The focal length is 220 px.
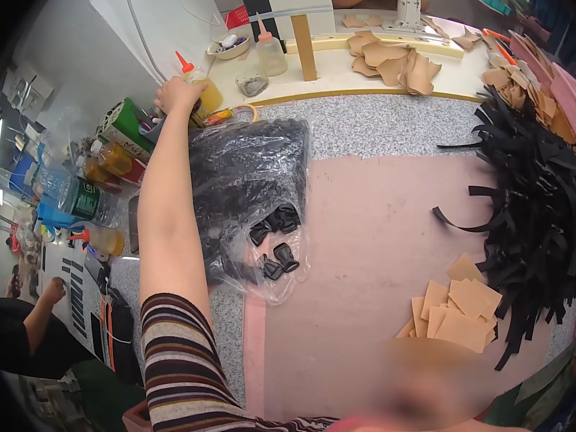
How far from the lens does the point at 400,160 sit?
1.175 ft

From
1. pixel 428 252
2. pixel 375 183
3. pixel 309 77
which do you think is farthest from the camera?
pixel 309 77

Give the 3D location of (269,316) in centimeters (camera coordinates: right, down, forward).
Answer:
(-3.3, 16.4, 33.4)

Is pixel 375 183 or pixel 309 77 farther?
pixel 309 77

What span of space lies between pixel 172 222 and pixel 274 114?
0.331 meters

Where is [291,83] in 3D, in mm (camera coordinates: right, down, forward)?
(4, -309, 451)

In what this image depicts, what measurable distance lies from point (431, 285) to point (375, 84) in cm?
42.5

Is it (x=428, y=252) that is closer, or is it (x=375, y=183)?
(x=428, y=252)

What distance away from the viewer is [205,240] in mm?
356

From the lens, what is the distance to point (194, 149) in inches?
15.45

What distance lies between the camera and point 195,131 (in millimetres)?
401

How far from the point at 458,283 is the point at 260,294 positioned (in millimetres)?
322

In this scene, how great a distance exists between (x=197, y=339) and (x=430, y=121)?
0.537 m

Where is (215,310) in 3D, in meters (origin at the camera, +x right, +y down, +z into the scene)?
(-0.132, 0.168, 0.355)

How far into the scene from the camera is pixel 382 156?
36.7cm

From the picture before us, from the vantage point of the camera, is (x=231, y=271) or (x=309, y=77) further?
(x=309, y=77)

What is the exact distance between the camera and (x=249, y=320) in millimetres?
337

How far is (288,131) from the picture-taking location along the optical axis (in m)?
0.367

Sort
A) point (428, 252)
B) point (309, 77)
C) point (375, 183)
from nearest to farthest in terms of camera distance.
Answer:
point (428, 252) < point (375, 183) < point (309, 77)

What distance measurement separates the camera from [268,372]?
0.305 meters

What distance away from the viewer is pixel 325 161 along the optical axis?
0.386 meters

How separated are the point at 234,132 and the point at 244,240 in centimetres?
19.5

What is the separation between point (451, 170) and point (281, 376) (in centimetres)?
48.3
